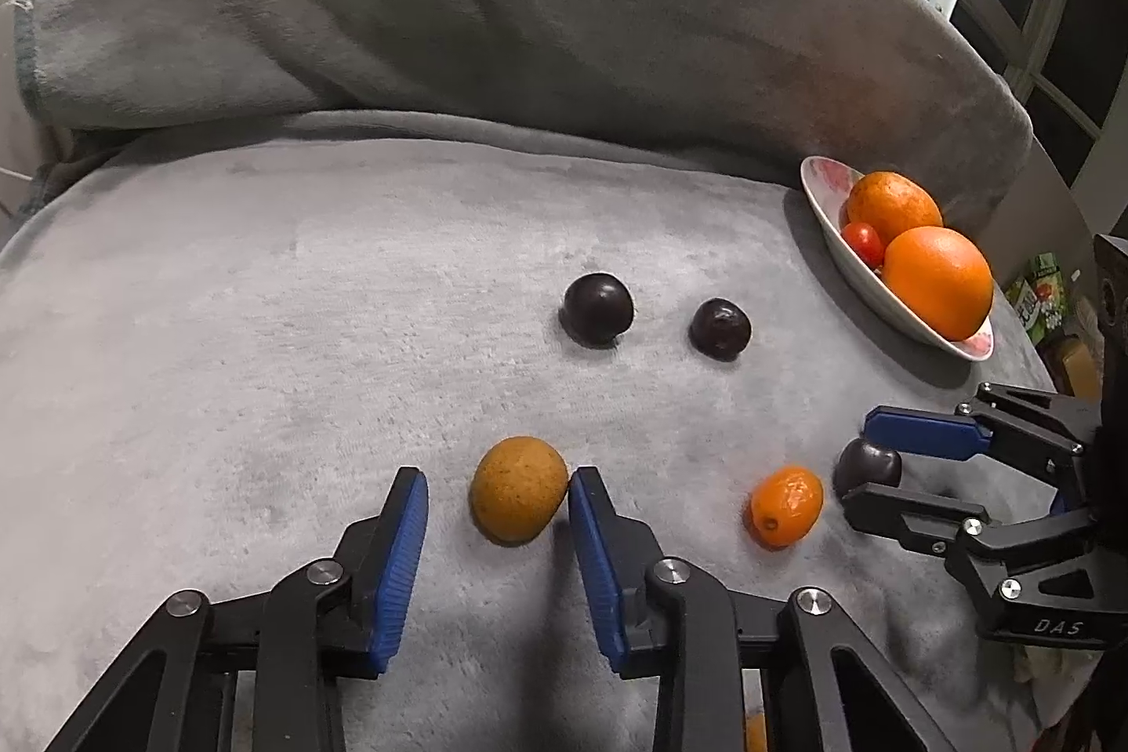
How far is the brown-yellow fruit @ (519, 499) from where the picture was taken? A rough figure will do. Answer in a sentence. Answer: That's 112 millimetres.
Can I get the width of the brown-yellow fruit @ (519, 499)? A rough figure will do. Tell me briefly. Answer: About 23 millimetres, judging by the image.
